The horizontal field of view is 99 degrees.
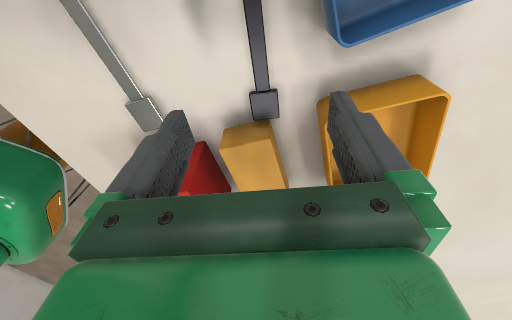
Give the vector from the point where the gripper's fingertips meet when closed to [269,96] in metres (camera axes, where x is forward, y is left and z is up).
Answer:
(0.090, -0.014, 0.042)

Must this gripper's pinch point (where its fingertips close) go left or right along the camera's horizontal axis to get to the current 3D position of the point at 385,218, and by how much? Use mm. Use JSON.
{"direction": "right", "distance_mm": 33}

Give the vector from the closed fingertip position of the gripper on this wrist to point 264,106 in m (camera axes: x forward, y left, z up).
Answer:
(0.098, -0.009, 0.033)

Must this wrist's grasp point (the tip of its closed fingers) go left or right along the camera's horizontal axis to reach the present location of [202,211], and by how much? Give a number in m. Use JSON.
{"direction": "left", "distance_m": 0.017}

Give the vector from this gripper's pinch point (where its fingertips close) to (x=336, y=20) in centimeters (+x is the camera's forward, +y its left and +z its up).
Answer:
(0.7, -5.7, 7.2)

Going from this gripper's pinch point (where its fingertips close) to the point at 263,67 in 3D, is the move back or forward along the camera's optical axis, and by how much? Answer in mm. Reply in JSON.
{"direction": "forward", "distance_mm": 75}

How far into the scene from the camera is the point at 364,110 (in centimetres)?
20.5

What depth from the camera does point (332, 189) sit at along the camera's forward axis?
6.6 centimetres

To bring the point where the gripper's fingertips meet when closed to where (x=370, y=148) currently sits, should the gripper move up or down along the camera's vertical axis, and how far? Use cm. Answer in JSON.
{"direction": "down", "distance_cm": 2.3}

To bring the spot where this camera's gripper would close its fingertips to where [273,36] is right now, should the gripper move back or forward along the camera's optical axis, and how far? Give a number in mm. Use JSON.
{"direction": "forward", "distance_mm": 60}

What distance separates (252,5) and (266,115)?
0.106 metres

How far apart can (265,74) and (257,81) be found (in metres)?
0.011

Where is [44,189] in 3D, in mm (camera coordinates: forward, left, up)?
(443, 424, -59)

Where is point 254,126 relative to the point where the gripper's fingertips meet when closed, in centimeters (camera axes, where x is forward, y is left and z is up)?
(11.0, 0.2, 1.2)

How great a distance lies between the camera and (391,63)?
22.3 centimetres

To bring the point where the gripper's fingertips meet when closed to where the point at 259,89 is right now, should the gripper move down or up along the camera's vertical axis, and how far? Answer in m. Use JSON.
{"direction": "up", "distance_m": 0.049}

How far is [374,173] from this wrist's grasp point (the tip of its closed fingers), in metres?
0.088

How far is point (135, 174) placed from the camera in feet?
0.327

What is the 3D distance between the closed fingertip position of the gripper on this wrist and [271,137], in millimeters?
98
